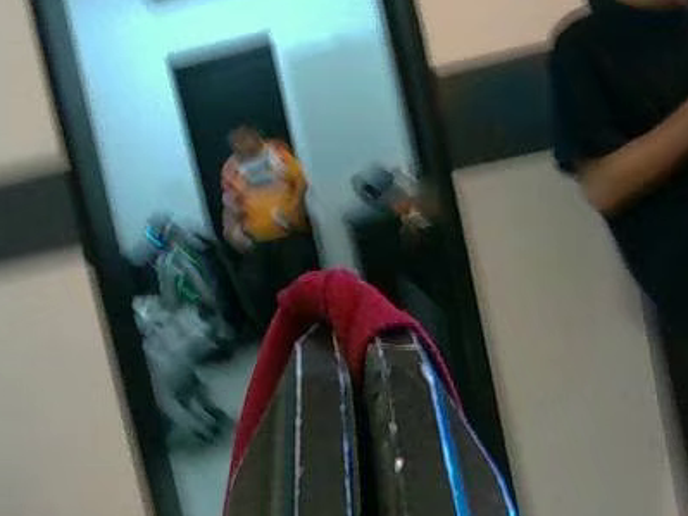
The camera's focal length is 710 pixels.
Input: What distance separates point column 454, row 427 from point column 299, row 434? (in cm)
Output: Going straight from point column 454, row 427 to point column 299, row 434 covers 1.8 cm.
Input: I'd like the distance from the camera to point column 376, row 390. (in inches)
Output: The estimated depth of point column 376, row 390 from the camera is 3.3 in.
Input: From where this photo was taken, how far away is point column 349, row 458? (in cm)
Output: The distance from the camera to point column 349, row 458 is 7.5 cm.
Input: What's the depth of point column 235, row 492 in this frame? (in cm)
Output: Point column 235, row 492 has a depth from the camera of 7.8 cm.
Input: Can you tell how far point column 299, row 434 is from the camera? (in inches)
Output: The z-distance from the camera to point column 299, row 434 is 3.0 in.
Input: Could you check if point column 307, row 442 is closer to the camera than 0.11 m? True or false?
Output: True.
